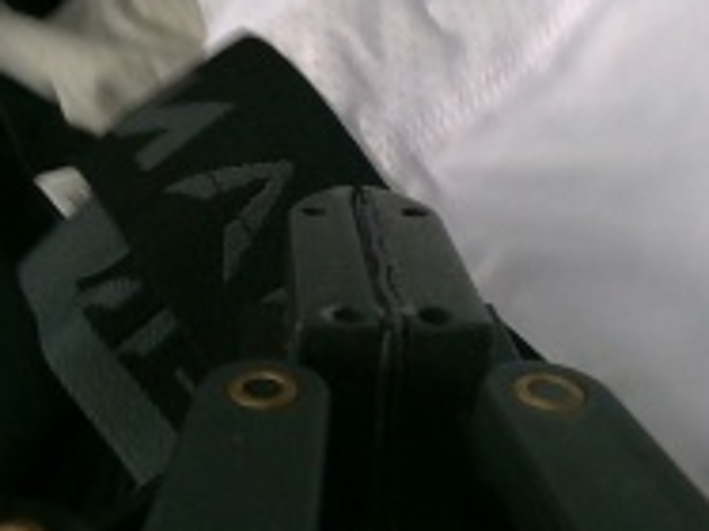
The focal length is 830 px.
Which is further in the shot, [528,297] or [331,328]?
[528,297]

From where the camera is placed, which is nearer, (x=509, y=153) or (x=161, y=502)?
(x=161, y=502)

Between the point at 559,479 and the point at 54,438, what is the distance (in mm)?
209

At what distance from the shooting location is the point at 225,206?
13.7 centimetres

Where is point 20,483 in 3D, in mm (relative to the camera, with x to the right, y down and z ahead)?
(-97, 63, 236)

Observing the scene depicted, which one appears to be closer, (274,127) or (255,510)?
(255,510)

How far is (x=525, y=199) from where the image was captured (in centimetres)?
13.7

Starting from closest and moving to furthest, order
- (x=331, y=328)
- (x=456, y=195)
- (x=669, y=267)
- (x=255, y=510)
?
(x=255, y=510)
(x=331, y=328)
(x=669, y=267)
(x=456, y=195)

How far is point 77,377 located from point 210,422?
7.4 cm

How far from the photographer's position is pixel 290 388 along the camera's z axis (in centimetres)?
7.1

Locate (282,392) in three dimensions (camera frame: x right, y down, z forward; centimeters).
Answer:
(-0.6, 1.1, 7.0)

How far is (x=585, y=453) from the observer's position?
64 mm

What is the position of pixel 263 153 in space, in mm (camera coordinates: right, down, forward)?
(-16, -20, 142)

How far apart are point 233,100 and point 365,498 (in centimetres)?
9.0

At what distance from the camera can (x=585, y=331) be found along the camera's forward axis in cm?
12.7

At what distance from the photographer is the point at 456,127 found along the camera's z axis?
0.148 meters

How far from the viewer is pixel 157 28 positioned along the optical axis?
0.312 metres

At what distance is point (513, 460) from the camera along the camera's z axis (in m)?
0.066

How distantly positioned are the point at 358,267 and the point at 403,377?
0.014 meters

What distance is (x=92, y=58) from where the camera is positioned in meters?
0.295

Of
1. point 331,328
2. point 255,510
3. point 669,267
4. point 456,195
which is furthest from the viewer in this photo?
point 456,195

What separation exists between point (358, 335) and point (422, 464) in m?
0.014
